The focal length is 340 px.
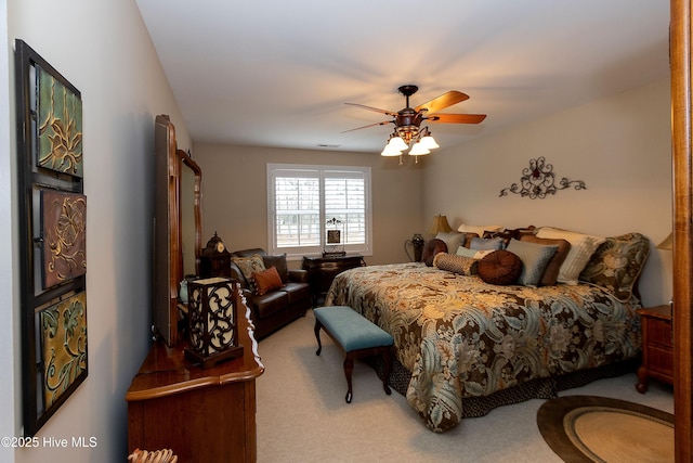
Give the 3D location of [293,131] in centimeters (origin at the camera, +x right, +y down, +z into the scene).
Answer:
(-68, -130, 441)

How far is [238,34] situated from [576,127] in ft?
11.5

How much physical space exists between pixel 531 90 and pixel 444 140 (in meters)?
2.01

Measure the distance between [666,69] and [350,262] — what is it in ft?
13.8

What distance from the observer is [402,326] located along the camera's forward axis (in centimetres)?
267

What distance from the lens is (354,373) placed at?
3129 millimetres

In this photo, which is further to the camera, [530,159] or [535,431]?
[530,159]

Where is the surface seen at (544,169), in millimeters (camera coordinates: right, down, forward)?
(2339, -730, 4008)

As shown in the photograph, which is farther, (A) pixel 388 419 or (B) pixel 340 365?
(B) pixel 340 365

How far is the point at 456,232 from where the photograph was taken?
4.95 m

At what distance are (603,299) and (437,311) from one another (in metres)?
1.54

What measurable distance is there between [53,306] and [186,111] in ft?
10.5

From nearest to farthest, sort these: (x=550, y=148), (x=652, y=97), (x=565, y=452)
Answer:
(x=565, y=452), (x=652, y=97), (x=550, y=148)

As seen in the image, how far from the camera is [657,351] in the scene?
2.57 meters

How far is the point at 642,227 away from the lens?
311 centimetres

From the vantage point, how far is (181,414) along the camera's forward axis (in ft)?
4.03

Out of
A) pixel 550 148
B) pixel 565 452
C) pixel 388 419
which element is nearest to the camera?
pixel 565 452

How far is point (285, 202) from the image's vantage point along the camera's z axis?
555 cm

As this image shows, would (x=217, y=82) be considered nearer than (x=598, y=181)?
Yes

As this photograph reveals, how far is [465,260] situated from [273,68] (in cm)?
273

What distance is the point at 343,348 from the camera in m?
2.65

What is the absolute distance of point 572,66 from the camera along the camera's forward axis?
2623 mm

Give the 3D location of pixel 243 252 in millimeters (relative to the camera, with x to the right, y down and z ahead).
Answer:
(-1449, 288, 4746)
